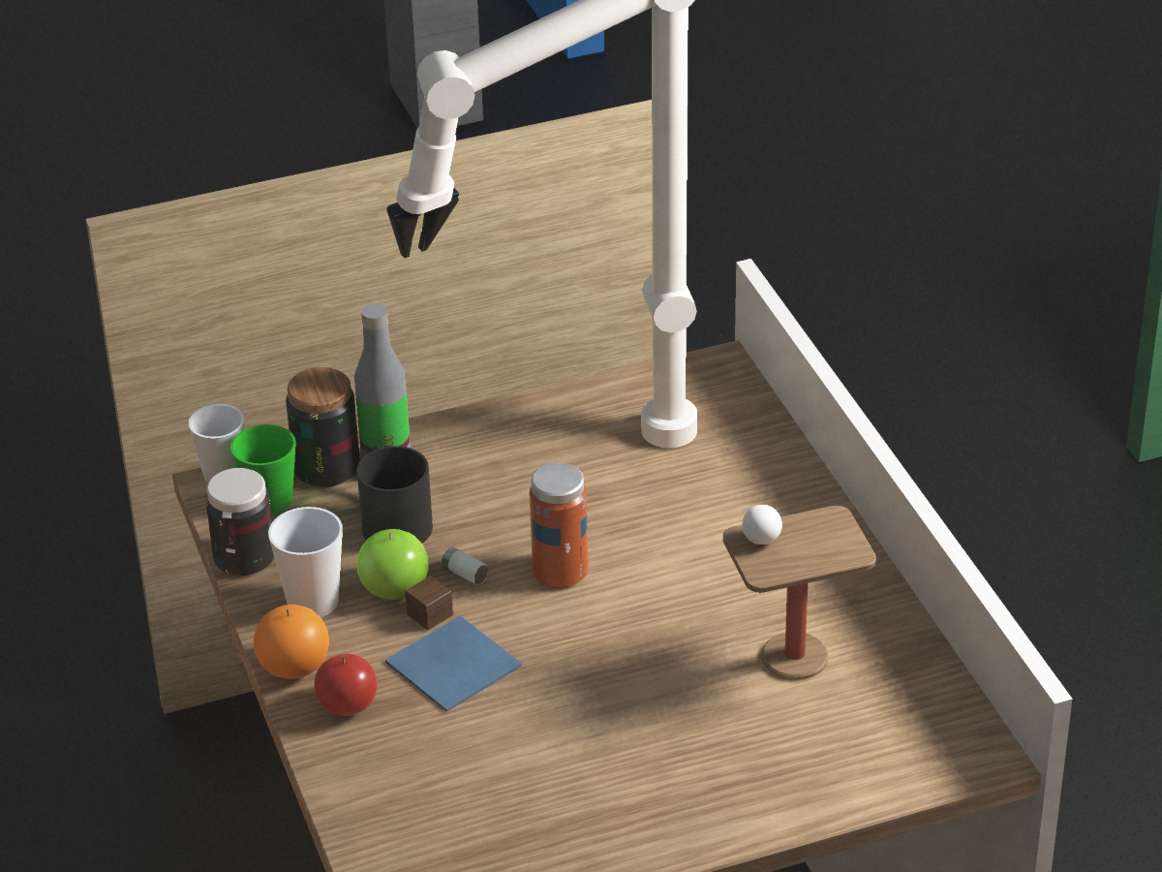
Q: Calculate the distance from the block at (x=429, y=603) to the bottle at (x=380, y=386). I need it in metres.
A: 0.29
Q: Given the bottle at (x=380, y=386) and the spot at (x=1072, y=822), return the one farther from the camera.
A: spot at (x=1072, y=822)
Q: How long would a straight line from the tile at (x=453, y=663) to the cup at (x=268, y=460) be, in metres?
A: 0.40
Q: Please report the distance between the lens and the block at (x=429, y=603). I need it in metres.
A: 3.14
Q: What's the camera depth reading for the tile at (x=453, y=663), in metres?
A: 3.11
